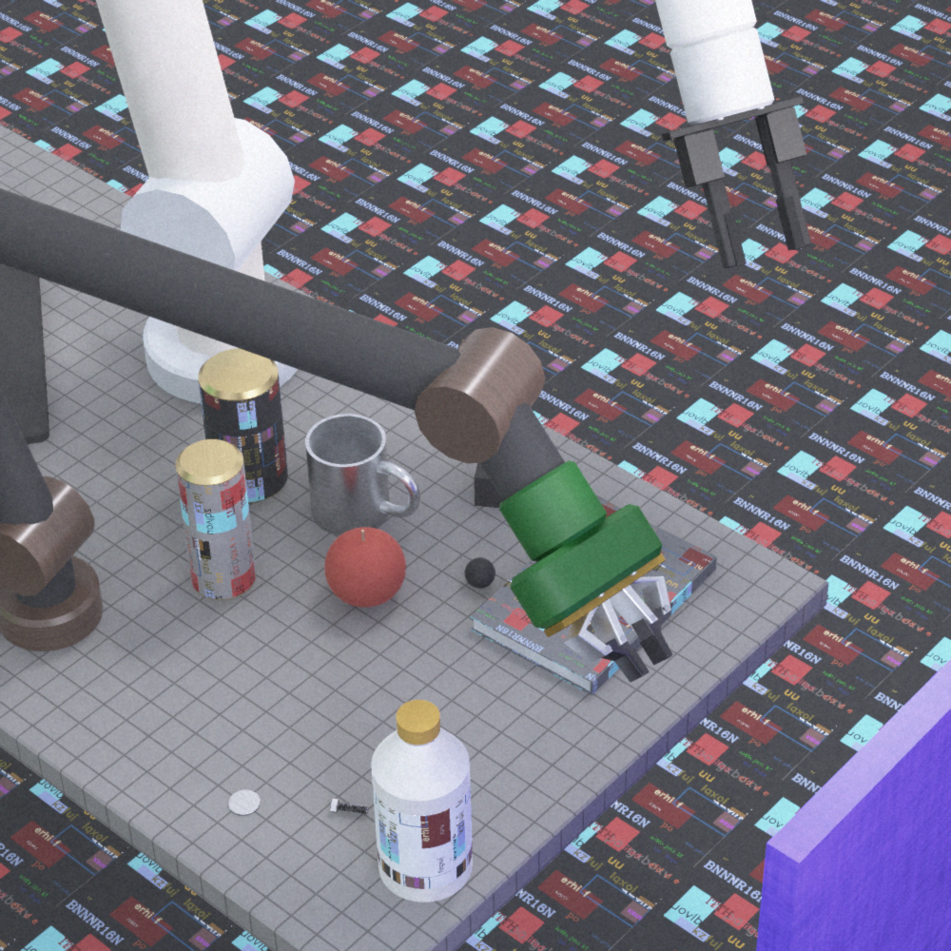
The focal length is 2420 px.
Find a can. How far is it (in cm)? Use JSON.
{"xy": [216, 518], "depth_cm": 189.8}
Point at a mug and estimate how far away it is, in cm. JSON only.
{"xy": [353, 475], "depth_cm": 197.1}
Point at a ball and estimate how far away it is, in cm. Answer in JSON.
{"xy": [479, 572], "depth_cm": 195.1}
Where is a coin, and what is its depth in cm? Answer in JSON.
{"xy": [243, 803], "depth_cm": 180.1}
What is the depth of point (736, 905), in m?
2.500
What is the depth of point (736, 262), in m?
1.875
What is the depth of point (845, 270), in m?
3.295
